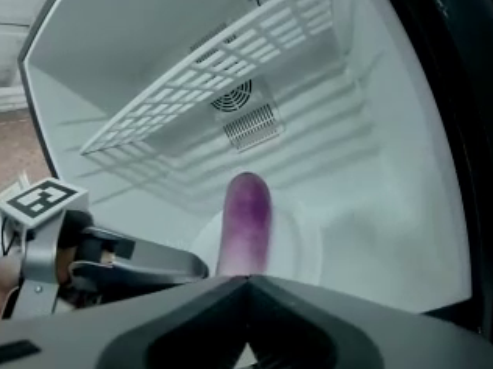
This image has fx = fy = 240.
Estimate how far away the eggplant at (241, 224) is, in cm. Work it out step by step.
Real size: about 4.1 cm
Edge pixels: (222, 222), (272, 228)
Size in pixels = sqrt((272 - 222)^2 + (228 - 222)^2) = 50 px
Distance from the camera = focal length * real size / size in pixels = 240 * 4.1 / 50 = 19.7 cm
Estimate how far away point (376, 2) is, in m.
0.108
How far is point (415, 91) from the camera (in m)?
0.118
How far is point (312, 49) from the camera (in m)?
0.312
